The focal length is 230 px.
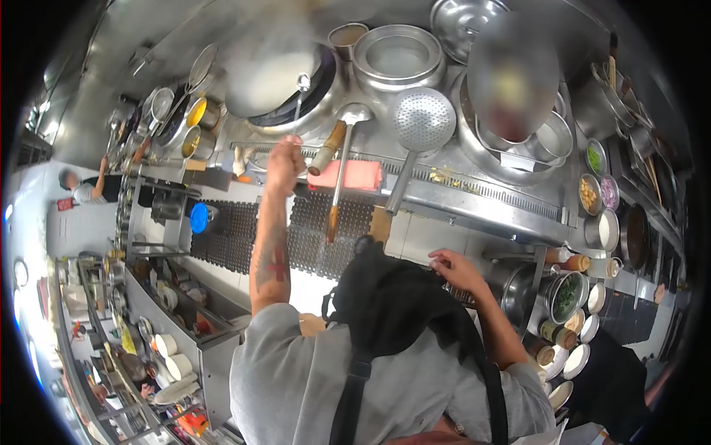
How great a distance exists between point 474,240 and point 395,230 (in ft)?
1.797

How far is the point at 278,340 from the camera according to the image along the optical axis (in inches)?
9.17

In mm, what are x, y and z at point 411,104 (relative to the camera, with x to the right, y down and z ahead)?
(200, -441, 691)

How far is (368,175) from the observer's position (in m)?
0.691

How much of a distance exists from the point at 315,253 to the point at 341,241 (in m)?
0.223

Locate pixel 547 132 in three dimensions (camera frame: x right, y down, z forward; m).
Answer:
(0.836, -0.423, 0.640)

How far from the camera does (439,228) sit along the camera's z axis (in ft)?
4.638

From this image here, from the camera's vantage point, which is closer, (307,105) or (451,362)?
(451,362)

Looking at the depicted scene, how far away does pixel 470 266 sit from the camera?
45.9 cm

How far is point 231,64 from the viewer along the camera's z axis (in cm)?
65.0

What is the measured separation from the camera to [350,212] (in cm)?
153.5

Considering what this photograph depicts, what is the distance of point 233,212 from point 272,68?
146.8cm

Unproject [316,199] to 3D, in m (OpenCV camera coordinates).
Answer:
(-0.264, -0.216, 1.559)

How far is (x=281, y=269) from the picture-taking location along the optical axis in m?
0.430

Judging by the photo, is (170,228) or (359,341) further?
(170,228)

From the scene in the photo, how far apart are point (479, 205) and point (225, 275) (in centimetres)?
188.3

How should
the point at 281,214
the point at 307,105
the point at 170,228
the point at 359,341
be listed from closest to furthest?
the point at 359,341, the point at 281,214, the point at 307,105, the point at 170,228

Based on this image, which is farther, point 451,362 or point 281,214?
point 281,214

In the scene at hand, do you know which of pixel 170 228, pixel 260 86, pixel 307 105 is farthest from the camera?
pixel 170 228

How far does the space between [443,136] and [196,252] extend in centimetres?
231.7

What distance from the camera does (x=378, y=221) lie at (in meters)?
1.467

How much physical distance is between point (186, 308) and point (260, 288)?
57.24 inches

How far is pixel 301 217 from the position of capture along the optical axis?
1597mm
